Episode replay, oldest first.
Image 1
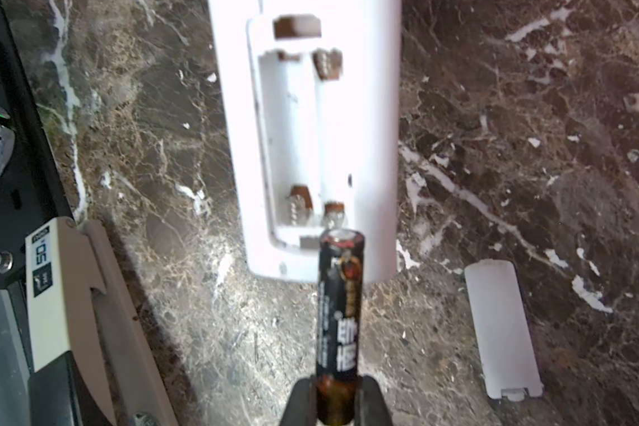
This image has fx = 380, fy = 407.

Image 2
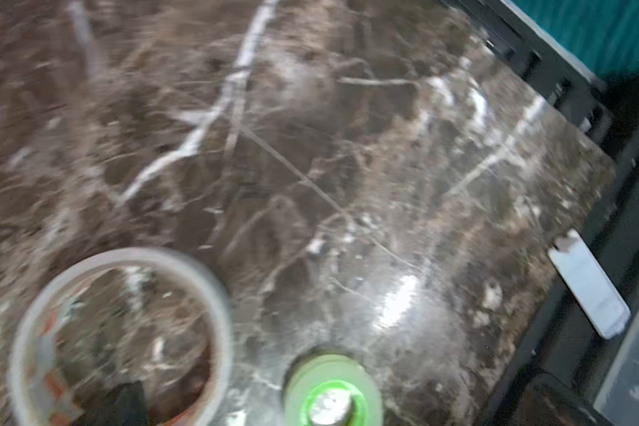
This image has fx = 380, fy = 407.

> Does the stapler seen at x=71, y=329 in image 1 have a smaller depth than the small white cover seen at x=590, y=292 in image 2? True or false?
True.
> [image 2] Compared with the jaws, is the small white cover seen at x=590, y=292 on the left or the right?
Right.
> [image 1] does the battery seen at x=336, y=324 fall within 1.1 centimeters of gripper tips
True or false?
False.
